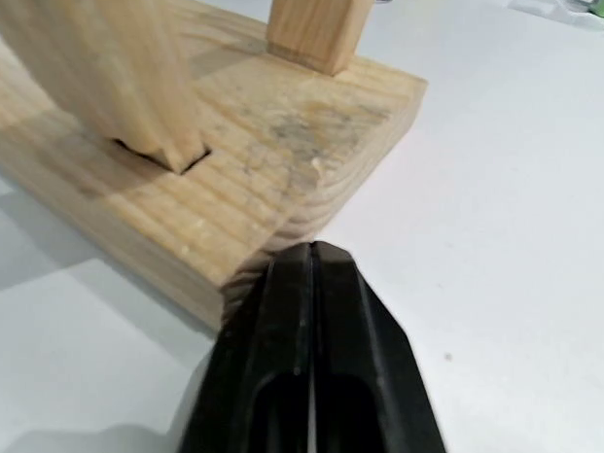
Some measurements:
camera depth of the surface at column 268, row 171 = 9.4 cm
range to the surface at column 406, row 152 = 14.6 cm
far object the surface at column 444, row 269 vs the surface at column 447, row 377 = the surface at column 444, row 269
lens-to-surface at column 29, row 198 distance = 10.9 cm
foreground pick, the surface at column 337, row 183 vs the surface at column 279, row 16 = the surface at column 337, row 183
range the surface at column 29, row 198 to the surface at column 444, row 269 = 15.5 cm
